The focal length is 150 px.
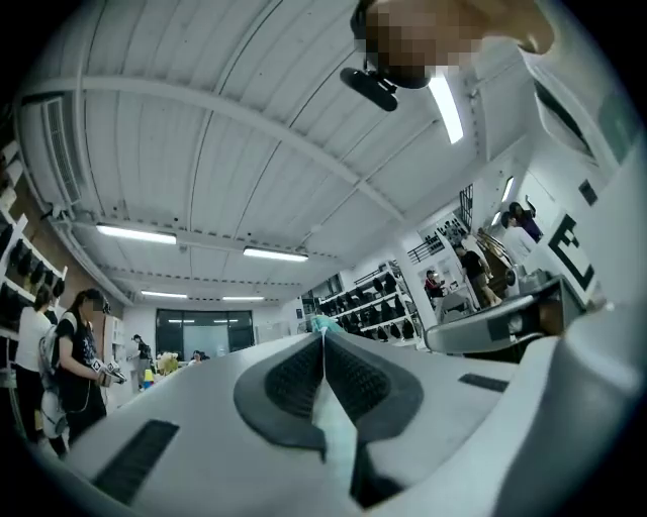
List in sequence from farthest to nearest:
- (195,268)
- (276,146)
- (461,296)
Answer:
(195,268)
(461,296)
(276,146)

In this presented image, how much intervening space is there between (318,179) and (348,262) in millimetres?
2608

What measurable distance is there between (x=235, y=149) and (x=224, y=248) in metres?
1.56

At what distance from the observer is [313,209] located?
237.4 cm

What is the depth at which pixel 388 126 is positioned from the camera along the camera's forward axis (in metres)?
1.36

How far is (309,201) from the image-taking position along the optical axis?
2.21 metres

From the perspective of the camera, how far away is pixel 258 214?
2162 millimetres

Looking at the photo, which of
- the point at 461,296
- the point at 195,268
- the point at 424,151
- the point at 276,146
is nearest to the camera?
the point at 276,146

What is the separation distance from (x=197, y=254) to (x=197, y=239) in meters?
0.73

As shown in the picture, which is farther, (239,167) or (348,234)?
(348,234)

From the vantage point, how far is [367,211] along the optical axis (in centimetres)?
272.5

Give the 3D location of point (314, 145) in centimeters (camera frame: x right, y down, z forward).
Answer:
(-6.5, -114.8, 133.5)

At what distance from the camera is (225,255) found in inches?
110.79

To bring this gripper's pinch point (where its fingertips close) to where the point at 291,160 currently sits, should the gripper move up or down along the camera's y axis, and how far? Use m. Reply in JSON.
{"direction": "up", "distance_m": 1.199}

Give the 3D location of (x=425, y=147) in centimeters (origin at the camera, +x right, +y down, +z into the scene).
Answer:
(148.5, -160.2, 165.3)

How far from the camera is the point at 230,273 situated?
346.1cm

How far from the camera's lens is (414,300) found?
258.3 cm

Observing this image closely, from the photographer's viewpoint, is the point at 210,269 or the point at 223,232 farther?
the point at 210,269

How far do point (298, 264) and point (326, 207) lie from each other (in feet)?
6.23

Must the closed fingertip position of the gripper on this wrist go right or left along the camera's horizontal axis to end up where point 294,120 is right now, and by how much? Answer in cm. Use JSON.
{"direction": "left", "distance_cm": 26.8}

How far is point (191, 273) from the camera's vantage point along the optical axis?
2.96 m

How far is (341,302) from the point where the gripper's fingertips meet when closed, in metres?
3.33

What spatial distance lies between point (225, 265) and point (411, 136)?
4032 mm

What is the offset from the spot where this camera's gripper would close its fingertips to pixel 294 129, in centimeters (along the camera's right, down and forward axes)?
(-27.7, -136.7, 115.2)

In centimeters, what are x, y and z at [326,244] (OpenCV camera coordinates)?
(10.6, -33.0, 344.4)

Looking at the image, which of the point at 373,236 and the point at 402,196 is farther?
the point at 373,236

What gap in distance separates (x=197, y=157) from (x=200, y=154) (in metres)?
0.04
